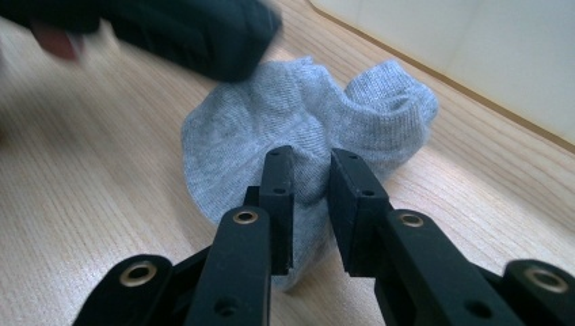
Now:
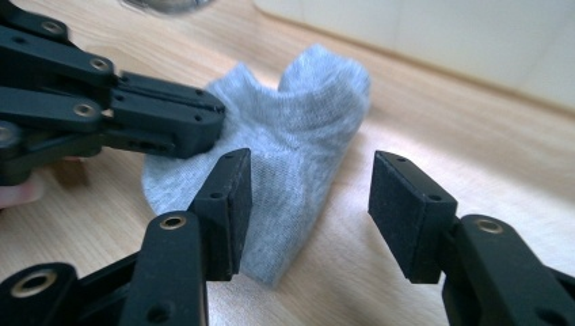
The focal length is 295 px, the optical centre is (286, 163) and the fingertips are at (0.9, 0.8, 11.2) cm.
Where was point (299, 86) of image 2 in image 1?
[363, 98]
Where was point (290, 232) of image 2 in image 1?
[318, 230]
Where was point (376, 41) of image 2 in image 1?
[429, 59]
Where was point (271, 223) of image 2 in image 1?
[301, 220]
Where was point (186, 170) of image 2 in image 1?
[230, 158]
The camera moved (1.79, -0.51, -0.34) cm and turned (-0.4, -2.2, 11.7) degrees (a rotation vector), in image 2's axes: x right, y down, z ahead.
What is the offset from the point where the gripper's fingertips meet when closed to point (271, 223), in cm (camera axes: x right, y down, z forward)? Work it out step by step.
Match in image 1: (301, 220)
Lens distortion: small
Without the rotation = (301, 220) rotated by (0.4, 2.2, -11.7) degrees = (323, 213)
Disparity in x = 323 - 271 = 52 px
Pixels from centre = 323 - 286 = 37 px
Depth = (focal length · move right - pixels from centre · move ahead) / disparity = (295 · 1.79 - 37 · (-0.34)) / 52 = (528.05 - (-12.58)) / 52 = 540.63 / 52 = 10.4 cm
Right of the camera = (x - centre x) · depth / focal length = (271 - 286) · 10.4 / 295 = -0.5 cm
Down from the camera = (y - centre y) · depth / focal length = (223 - 163) · 10.4 / 295 = 2.1 cm
Offset = (right, down, depth) - fingertips = (-0.5, 2.1, 10.4) - (0.9, 0.8, 11.2) = (-1.4, 1.3, -0.8) cm
Would the fingertips close on that exact spot? yes
